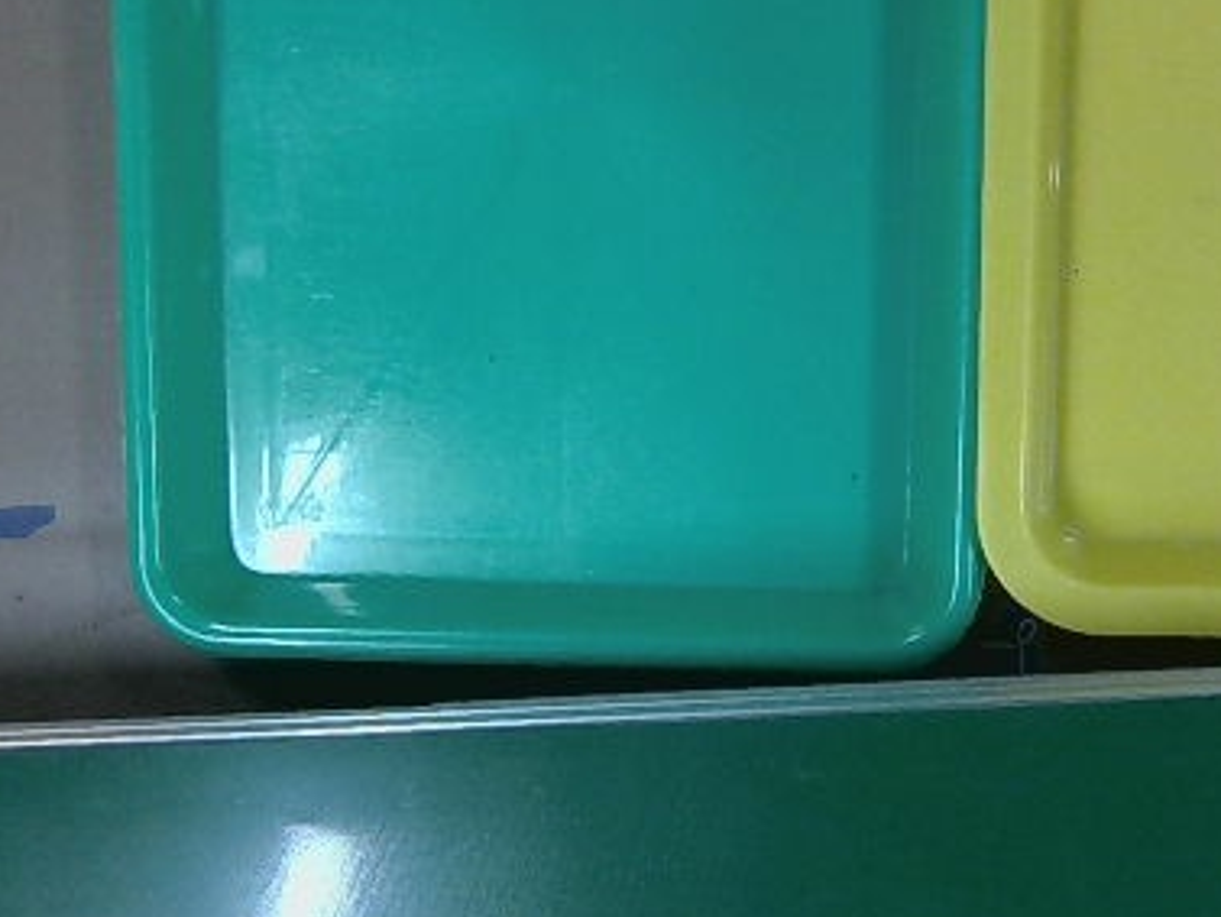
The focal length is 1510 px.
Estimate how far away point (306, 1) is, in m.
0.449
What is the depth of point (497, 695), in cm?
46.5
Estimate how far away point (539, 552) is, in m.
0.464
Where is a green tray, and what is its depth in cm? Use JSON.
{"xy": [548, 40], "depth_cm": 44.7}
